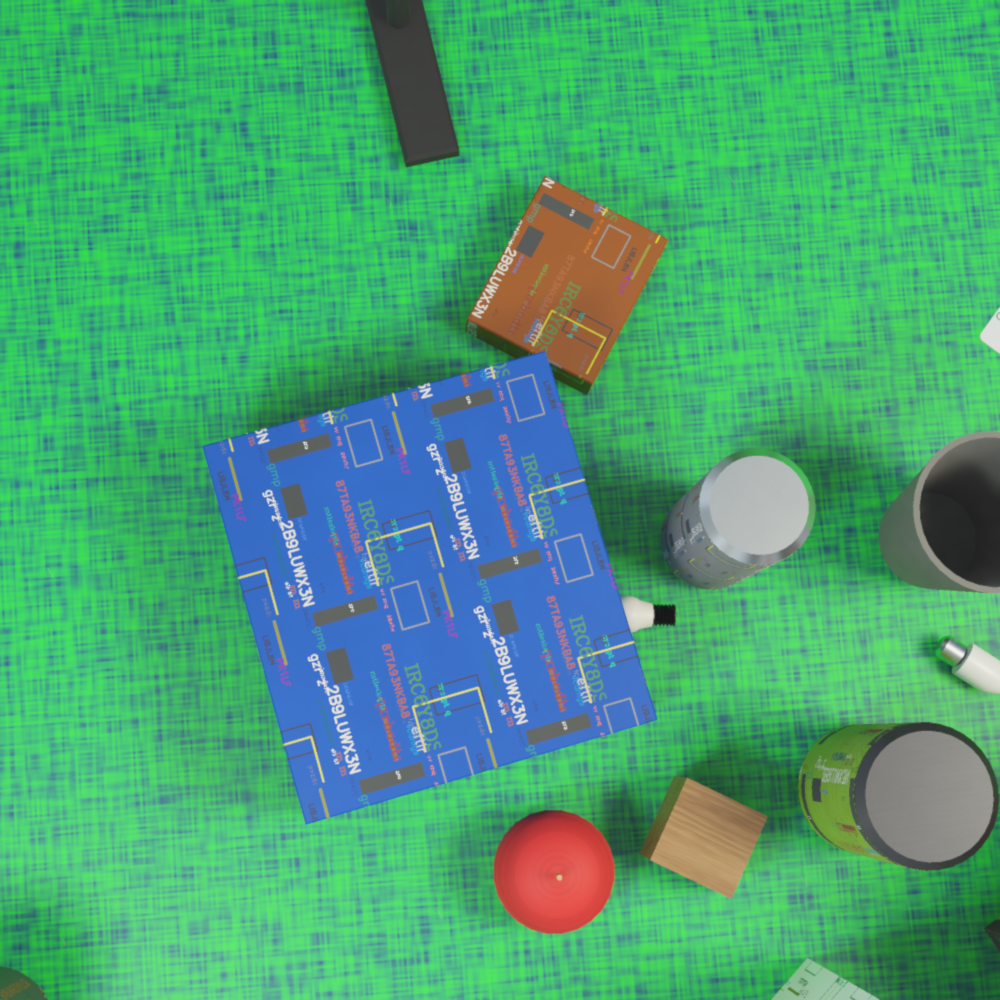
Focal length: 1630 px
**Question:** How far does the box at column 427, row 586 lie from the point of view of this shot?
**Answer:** About 0.772 m.

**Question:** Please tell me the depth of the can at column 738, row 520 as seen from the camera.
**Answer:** The camera is 0.733 m from the can at column 738, row 520.

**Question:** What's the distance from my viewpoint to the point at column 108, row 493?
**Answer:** 0.857 m or so.

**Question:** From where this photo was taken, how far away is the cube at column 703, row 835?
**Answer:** 0.801 m from the camera.

